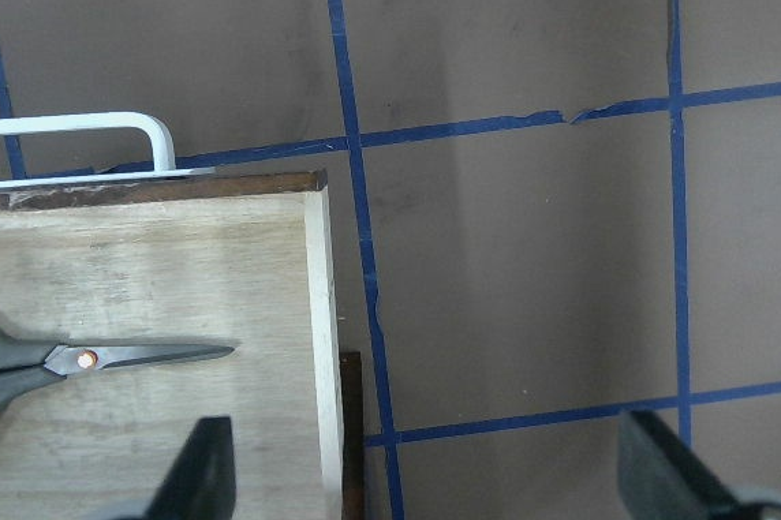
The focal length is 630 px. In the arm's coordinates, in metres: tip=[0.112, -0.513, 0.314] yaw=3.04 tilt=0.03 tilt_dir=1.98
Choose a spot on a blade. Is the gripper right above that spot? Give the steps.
Blade: at (66, 360)
Spot straight below the gripper: (384, 220)
Gap right in the picture ≈ -0.181 m
Gap up in the picture ≈ -0.054 m
Picture right, in the arm's axes = (cos(yaw), sin(yaw)) = (cos(3.04), sin(3.04)) = (-0.995, 0.101)
Picture up, in the arm's axes = (-sin(yaw), cos(yaw)) = (-0.101, -0.995)
Move = gap right · picture right + gap up · picture up = -0.181 · (-0.995, 0.101) + (-0.054) · (-0.101, -0.995) = (0.186, 0.035) m
New position = tip + move = (0.112, -0.513) + (0.186, 0.035) = (0.298, -0.478) m
Distance to move = √(0.186² + 0.035²) = 0.189 m
Lined up (within 0.02 m)? 0.189 ≥ 0.02, so no
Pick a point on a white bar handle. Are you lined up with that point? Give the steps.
White bar handle: at (103, 119)
Spot straight below the gripper: (384, 220)
Gap right in the picture ≈ -0.143 m
Gap up in the picture ≈ 0.079 m
Picture right, in the arm's axes = (cos(yaw), sin(yaw)) = (cos(3.04), sin(3.04)) = (-0.995, 0.101)
Picture up, in the arm's axes = (-sin(yaw), cos(yaw)) = (-0.101, -0.995)
Move = gap right · picture right + gap up · picture up = -0.143 · (-0.995, 0.101) + 0.079 · (-0.101, -0.995) = (0.134, -0.093) m
New position = tip + move = (0.112, -0.513) + (0.134, -0.093) = (0.246, -0.606) m
Distance to move = √(0.134² + (-0.093)²) = 0.163 m
Lined up (within 0.02 m)? 0.163 ≥ 0.02, so no
